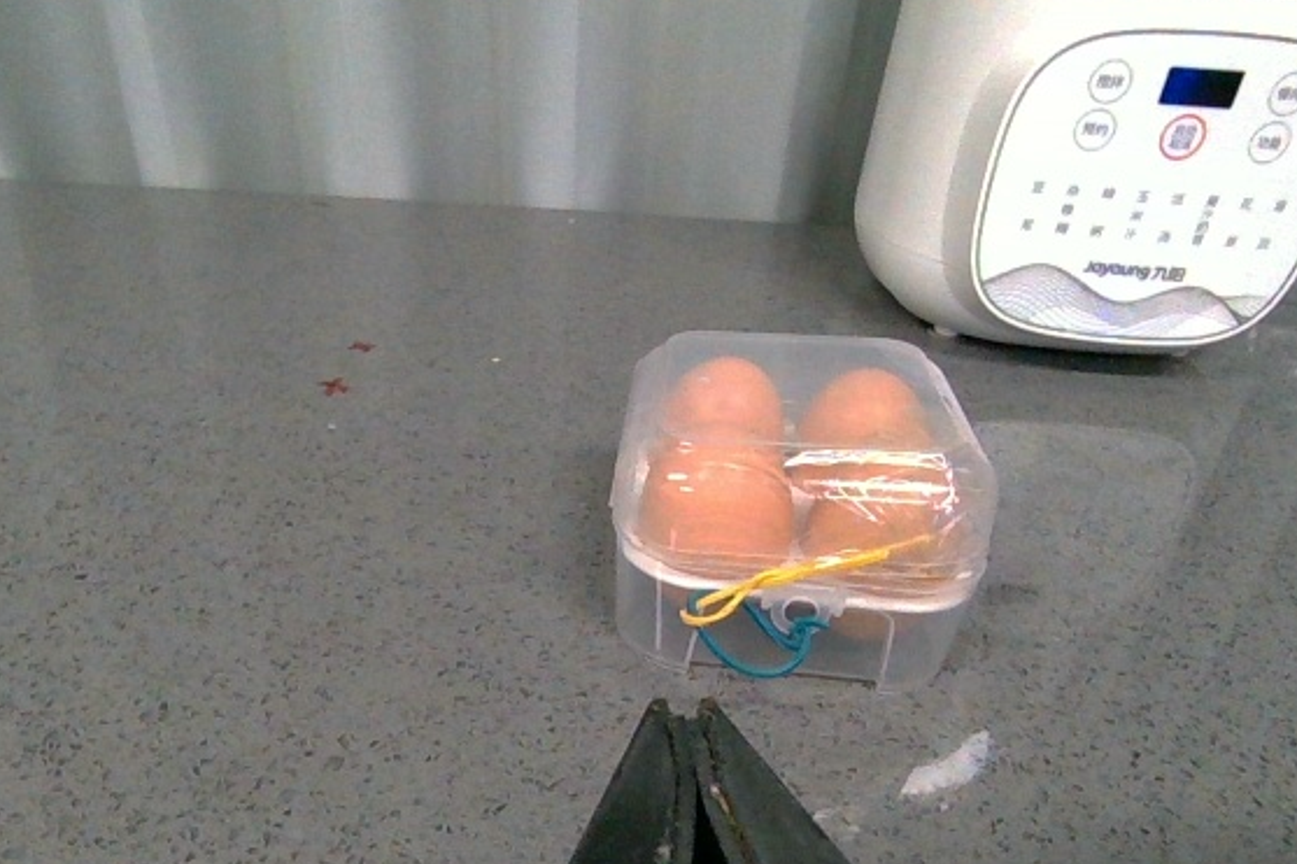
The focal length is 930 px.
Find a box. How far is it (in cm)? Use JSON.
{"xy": [806, 478], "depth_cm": 24.5}
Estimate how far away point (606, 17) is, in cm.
63.1
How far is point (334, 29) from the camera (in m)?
0.645
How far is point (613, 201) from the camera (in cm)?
69.7
